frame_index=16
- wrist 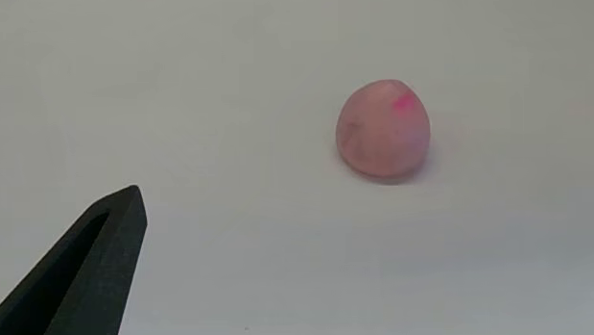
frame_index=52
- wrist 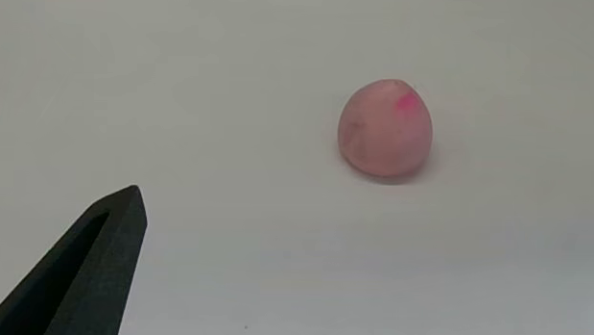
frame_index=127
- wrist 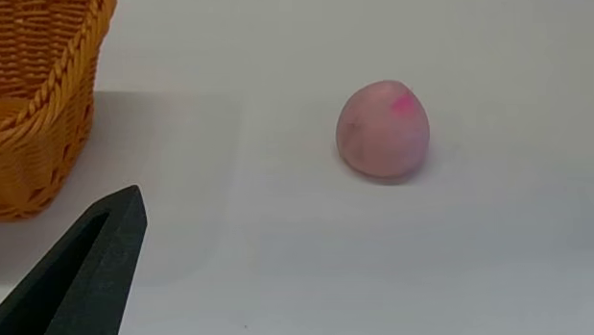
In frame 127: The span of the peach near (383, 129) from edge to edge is 5.8 centimetres.
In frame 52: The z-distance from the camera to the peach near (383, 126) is 37.1 centimetres.
